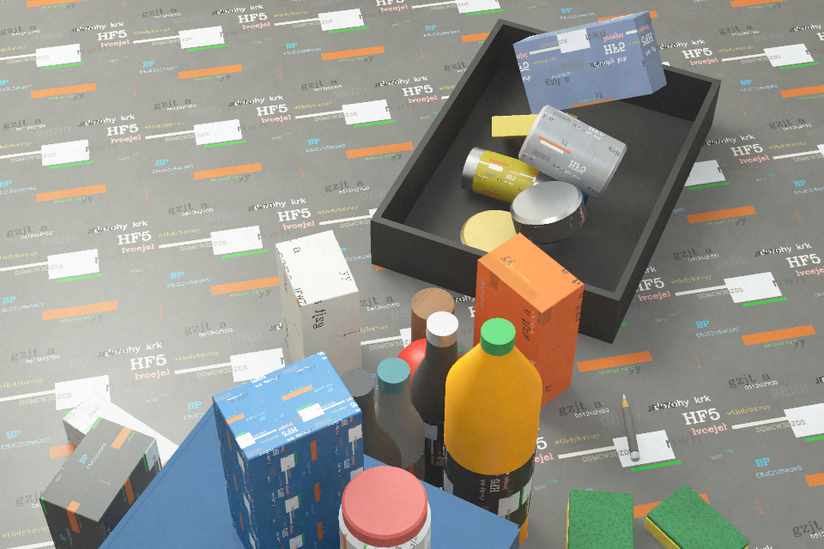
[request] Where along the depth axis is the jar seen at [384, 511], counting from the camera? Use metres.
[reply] 1.03
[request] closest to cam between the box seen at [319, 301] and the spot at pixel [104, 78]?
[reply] box seen at [319, 301]
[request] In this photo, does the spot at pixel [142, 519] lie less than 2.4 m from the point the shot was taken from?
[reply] yes
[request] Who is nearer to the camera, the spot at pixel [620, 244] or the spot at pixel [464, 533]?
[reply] spot at pixel [464, 533]
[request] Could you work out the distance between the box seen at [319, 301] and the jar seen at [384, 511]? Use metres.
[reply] 0.51
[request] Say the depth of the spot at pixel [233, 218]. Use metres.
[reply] 1.81
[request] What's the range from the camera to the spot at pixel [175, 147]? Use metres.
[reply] 1.89
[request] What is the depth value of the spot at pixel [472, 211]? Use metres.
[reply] 1.81
